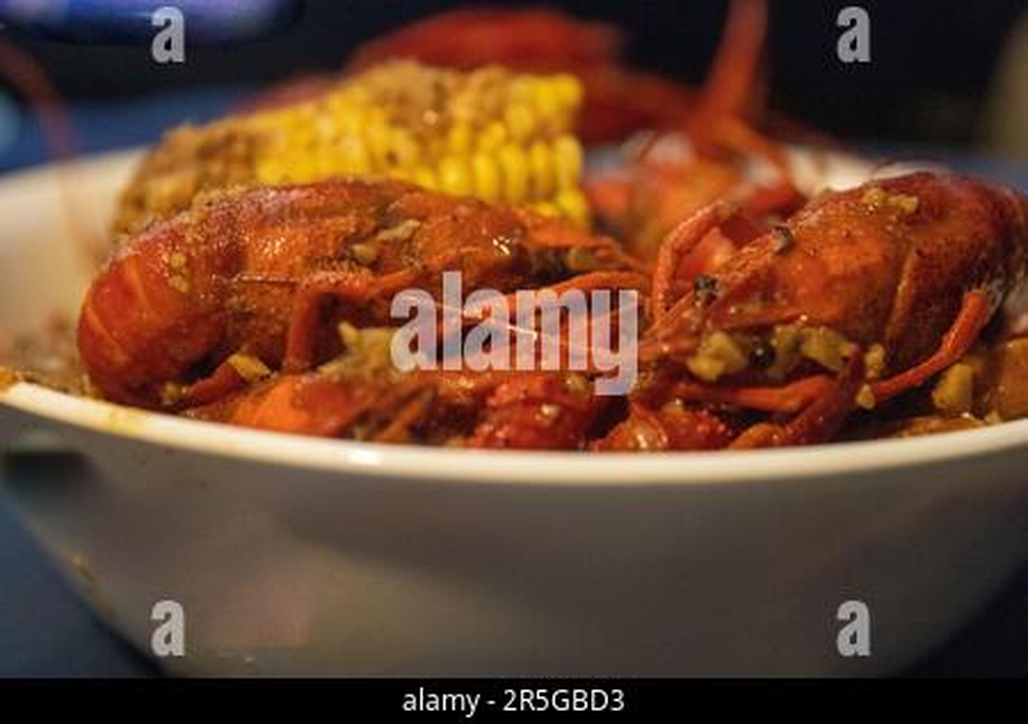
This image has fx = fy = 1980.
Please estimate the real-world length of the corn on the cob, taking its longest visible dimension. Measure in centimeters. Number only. 7.4
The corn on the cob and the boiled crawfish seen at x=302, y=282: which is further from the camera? corn on the cob
